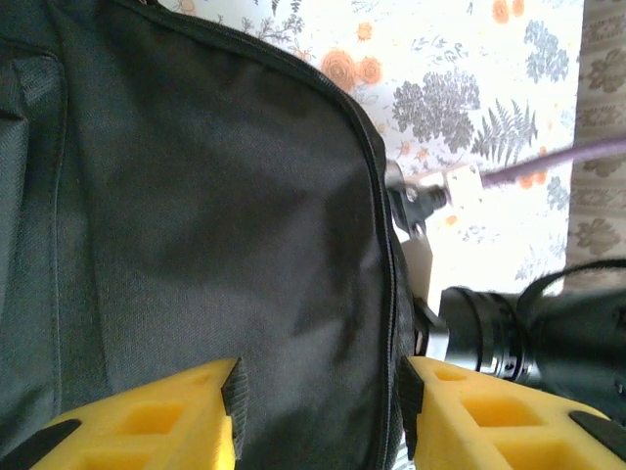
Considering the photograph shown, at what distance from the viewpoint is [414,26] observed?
0.43 metres

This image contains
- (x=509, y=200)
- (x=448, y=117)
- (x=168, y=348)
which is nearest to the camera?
(x=168, y=348)

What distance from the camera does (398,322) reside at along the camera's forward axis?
0.552 ft

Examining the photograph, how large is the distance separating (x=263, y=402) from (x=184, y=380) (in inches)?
4.10

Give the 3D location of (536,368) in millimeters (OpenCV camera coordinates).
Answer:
(113, 68, 193)

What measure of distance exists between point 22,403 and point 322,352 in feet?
0.47

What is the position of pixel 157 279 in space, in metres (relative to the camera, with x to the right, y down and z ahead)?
(-0.069, 0.019, 0.166)

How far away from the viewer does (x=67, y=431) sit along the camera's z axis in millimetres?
62

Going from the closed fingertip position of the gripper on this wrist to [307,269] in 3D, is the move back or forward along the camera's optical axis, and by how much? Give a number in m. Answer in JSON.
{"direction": "forward", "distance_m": 0.078}

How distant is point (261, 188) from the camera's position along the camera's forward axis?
172 mm

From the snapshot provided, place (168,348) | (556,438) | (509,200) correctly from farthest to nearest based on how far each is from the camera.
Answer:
(509,200)
(168,348)
(556,438)

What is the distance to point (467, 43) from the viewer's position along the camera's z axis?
0.48 meters

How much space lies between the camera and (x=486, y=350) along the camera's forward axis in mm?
195

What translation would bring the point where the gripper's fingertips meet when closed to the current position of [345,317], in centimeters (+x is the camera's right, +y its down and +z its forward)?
(1.1, 0.3, 7.8)

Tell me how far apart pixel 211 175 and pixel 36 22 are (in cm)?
10.8

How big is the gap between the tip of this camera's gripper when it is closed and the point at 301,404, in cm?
9.2

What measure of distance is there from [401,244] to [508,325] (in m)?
0.07

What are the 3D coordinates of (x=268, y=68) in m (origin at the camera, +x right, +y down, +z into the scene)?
(-0.023, -0.079, 0.180)

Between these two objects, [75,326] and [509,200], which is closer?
[75,326]

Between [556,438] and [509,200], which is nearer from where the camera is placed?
[556,438]

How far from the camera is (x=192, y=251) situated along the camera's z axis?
168 mm

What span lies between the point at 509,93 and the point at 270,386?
54.1 centimetres

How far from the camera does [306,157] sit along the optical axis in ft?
0.56

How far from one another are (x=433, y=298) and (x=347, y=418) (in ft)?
0.23

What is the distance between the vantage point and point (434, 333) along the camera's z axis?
0.539 ft

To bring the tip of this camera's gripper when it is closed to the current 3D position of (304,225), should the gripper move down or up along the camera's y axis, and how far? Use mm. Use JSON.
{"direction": "up", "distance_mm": 39}

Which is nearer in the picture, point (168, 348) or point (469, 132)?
point (168, 348)
